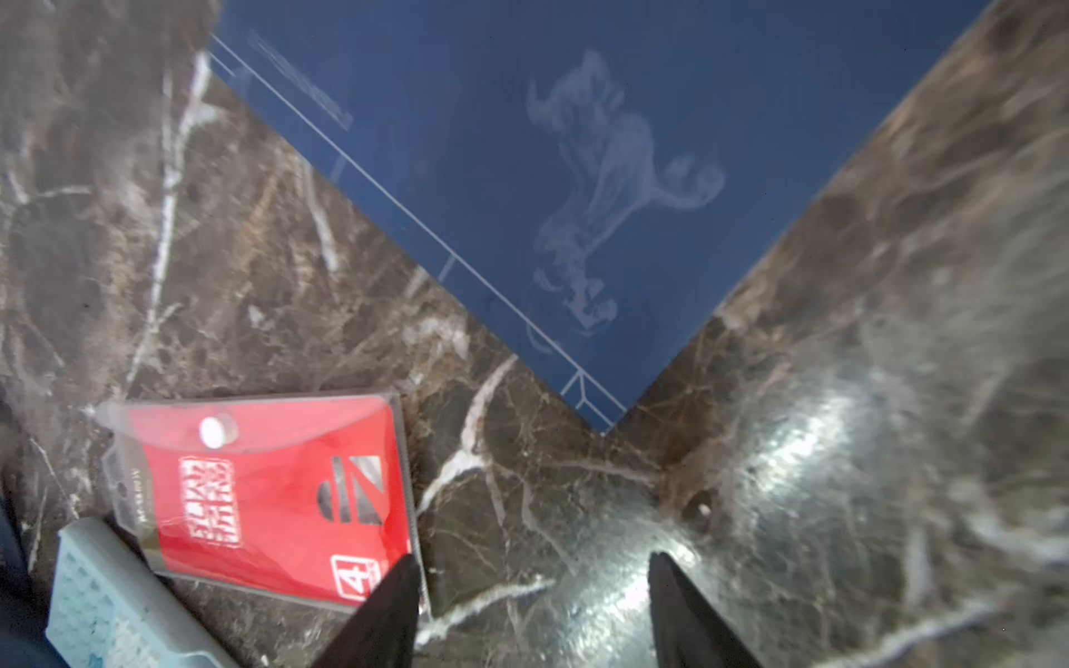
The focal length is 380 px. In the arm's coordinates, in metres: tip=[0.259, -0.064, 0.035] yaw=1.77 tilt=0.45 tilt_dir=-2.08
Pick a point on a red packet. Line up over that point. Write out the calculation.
Red packet: pixel (260, 497)
Where the gripper would land: (555, 488)
Gap right in the picture: about -0.120 m
Gap up in the picture: about -0.022 m
Picture right, in the arm's axes = (cos(yaw), sin(yaw)) = (cos(1.77), sin(1.77)) = (-0.198, 0.980)
Picture up, in the arm's axes = (-sin(yaw), cos(yaw)) = (-0.980, -0.198)
Move = gap right * picture right + gap up * picture up = -0.120 * (-0.198, 0.980) + (-0.022) * (-0.980, -0.198) = (0.045, -0.113) m
Goal = tip + move = (0.259, -0.064) + (0.045, -0.113) = (0.304, -0.177) m
Length of the move = sqrt(0.045^2 + (-0.113)^2) = 0.122 m
Already lined up (within 0.02 m)? 0.122 >= 0.02, so no
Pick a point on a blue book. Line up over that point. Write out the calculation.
Blue book: pixel (521, 145)
Where the gripper would land: (555, 488)
Gap right in the picture: about -0.011 m
Gap up in the picture: about 0.097 m
Picture right, in the arm's axes = (cos(yaw), sin(yaw)) = (cos(1.77), sin(1.77)) = (-0.198, 0.980)
Picture up, in the arm's axes = (-sin(yaw), cos(yaw)) = (-0.980, -0.198)
Move = gap right * picture right + gap up * picture up = -0.011 * (-0.198, 0.980) + 0.097 * (-0.980, -0.198) = (-0.093, -0.030) m
Goal = tip + move = (0.259, -0.064) + (-0.093, -0.030) = (0.166, -0.094) m
Length of the move = sqrt((-0.093)^2 + (-0.030)^2) = 0.098 m
Already lined up (within 0.02 m)? 0.098 >= 0.02, so no
